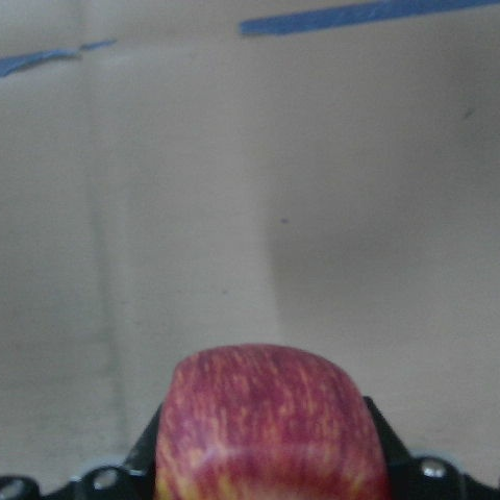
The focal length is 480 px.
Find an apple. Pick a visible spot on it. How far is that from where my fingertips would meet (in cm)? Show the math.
Where the fingertips would meet: at (263, 425), depth ≈ 16.0 cm
Apple: at (265, 422), depth ≈ 11.4 cm
Ahead = object depth - fingertip depth = 11.4 - 16.0 = -4.6 cm
Right of the fingertips ≈ -0.3 cm
Down from the fingertips ≈ -1.8 cm
Straight-line distance = sqrt(ahead^2 + right^2 + down^2) = sqrt((-4.6)^2 + (-0.3)^2 + (-1.8)^2) = 4.9 cm
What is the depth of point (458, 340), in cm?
24.9
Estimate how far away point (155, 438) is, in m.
0.13
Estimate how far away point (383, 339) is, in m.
0.25
